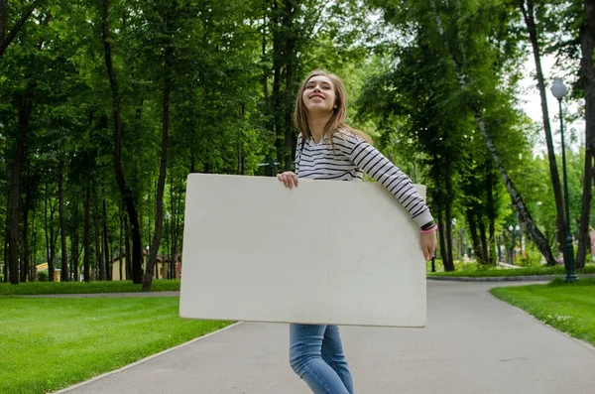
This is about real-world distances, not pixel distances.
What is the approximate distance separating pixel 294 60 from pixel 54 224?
22510 mm

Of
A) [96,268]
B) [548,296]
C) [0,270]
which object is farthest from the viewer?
[0,270]

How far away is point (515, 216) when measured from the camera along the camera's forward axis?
63.7 metres

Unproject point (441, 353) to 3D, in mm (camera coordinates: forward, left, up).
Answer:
(7727, -1612, -1751)

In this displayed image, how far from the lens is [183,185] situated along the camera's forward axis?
122 feet

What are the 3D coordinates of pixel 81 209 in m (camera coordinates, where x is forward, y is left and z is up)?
(41.62, 12.98, -0.78)

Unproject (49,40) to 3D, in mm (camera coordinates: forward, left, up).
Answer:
(24172, 8683, 5477)

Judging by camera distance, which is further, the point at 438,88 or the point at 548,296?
the point at 438,88

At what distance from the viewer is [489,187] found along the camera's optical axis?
38.5m

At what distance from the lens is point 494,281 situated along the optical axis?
25.3 metres

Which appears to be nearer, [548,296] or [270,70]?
[548,296]

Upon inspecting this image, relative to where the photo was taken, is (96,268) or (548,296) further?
(96,268)

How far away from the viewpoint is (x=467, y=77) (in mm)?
23359

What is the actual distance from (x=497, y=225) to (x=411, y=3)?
30554mm

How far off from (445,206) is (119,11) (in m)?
19.3

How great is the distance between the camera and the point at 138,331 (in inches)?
413

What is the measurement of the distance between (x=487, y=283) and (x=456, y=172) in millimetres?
10516

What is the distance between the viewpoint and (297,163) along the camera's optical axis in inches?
127

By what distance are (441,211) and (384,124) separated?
5.33m

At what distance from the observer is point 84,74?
77.7 feet

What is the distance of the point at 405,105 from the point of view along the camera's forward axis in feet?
103

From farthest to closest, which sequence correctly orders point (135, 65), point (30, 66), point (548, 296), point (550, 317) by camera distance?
point (30, 66), point (135, 65), point (548, 296), point (550, 317)

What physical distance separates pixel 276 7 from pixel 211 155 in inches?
256
